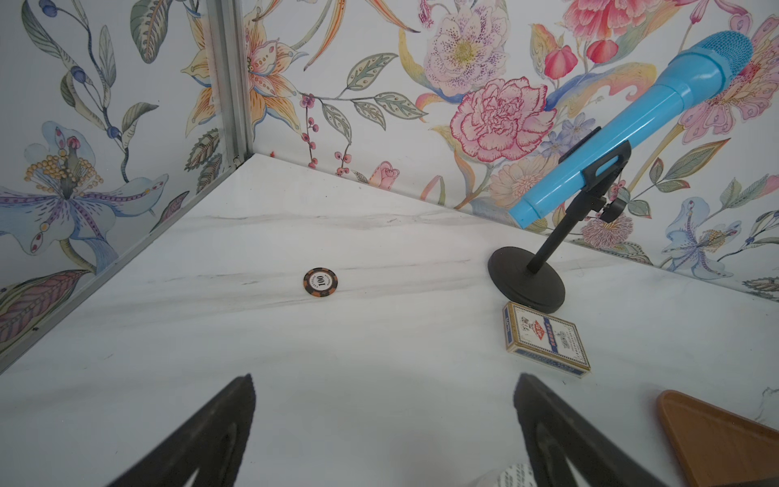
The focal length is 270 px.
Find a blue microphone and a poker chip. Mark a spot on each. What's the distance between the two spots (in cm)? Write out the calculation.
Blue microphone: pixel (699, 73), depth: about 24.0 cm
Poker chip: pixel (320, 281), depth: about 32.8 cm
Difference across the image: about 40.0 cm
Depth difference = 32.8 - 24.0 = 8.8 cm
Straight-line distance = sqrt(difference across the image^2 + depth difference^2) = sqrt(40.0^2 + 8.8^2) = 41.0 cm
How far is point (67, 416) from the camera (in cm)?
19.6
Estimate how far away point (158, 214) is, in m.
0.40
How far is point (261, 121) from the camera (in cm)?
51.5
